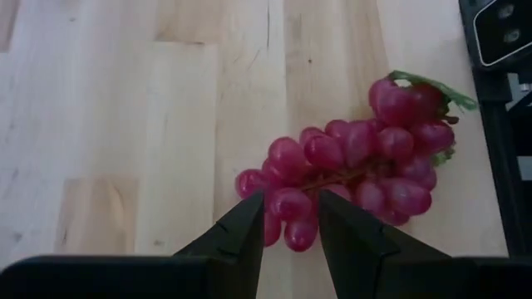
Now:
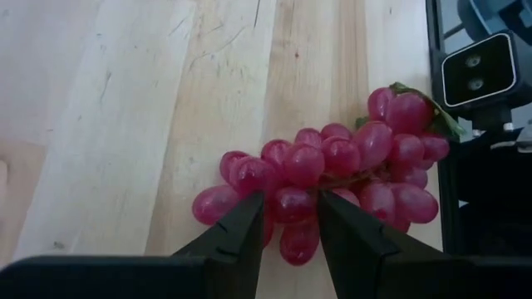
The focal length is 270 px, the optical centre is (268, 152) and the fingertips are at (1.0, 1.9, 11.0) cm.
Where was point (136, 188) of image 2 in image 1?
[198, 200]
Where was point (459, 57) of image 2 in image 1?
[491, 10]
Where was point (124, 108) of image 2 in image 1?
[180, 140]
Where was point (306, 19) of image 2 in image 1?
[314, 25]
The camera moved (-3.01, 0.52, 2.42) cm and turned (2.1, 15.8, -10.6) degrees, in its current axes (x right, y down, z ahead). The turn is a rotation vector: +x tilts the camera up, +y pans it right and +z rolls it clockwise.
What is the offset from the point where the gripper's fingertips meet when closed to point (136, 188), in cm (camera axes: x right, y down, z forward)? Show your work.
Match in image 1: (198, 200)
Lens distortion: small
Corrected for the turn = (198, 200) rotated by (-2.1, -15.8, 10.6) degrees = (99, 194)
Parallax in x = 99 - 136 = -37 px
Pixels from centre = 99 - 268 = -169 px
Depth = (focal length · move right - pixels from centre · move ahead) / parallax = (270 · (-3.01) - (-169) · 2.42) / (-37) = (-812.7 - (-408.98)) / (-37) = -403.72 / (-37) = 10.9 cm
Right of the camera = (x - centre x) · depth / focal length = (136 - 268) · 10.9 / 270 = -5.3 cm
Down from the camera = (y - centre y) · depth / focal length = (188 - 152) · 10.9 / 270 = 1.5 cm
Offset = (right, down, depth) - fingertips = (-5.3, 1.5, 10.9) - (1.0, 1.9, 11.0) = (-6.3, -0.4, -0.1) cm
Between the fingers? no
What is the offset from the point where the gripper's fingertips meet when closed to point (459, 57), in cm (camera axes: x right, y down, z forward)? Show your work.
Match in image 1: (491, 10)
Lens distortion: small
Corrected for the turn = (491, 10) rotated by (-2.1, -15.8, 10.6) degrees = (401, 74)
Parallax in x = 401 - 459 = -58 px
Pixels from centre = 401 - 268 = 133 px
Depth = (focal length · move right - pixels from centre · move ahead) / parallax = (270 · (-3.01) - 133 · 2.42) / (-58) = (-812.7 - 321.86) / (-58) = -1134.56 / (-58) = 19.6 cm
Right of the camera ≈ 14.0 cm
Down from the camera ≈ -7.0 cm
Offset = (right, down, depth) - fingertips = (14.0, -7.0, 19.6) - (1.0, 1.9, 11.0) = (13.0, -8.9, 8.6) cm
Between the fingers? no
